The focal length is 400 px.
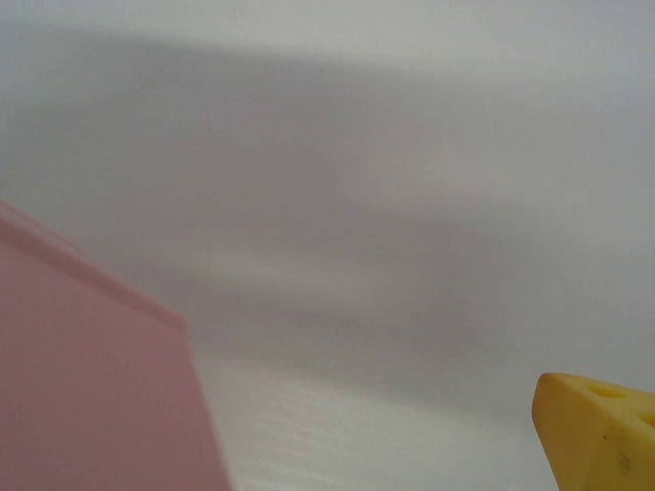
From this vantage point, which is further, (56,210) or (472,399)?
(56,210)

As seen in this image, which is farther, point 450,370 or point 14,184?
point 14,184

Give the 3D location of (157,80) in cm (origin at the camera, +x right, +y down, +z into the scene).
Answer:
(-11.8, -11.2, 27.0)

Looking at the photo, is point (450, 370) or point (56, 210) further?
point (56, 210)

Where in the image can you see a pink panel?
(91, 399)

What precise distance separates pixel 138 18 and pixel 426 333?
30.0 cm

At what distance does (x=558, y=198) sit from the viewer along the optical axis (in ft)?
0.71

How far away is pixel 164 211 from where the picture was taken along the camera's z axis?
0.23 metres

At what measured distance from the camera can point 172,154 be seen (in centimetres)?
24.7

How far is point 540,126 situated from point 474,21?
0.301ft

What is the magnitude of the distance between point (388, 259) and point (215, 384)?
10.7cm

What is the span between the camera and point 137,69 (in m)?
0.28

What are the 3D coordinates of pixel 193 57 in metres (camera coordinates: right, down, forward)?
(-0.094, -0.130, 0.276)

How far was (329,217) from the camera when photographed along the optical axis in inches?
8.81

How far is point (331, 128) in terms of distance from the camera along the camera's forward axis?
0.25 meters

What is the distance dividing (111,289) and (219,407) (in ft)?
0.29

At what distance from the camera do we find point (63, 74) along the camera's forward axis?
27.9 cm

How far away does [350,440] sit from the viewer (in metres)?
0.18
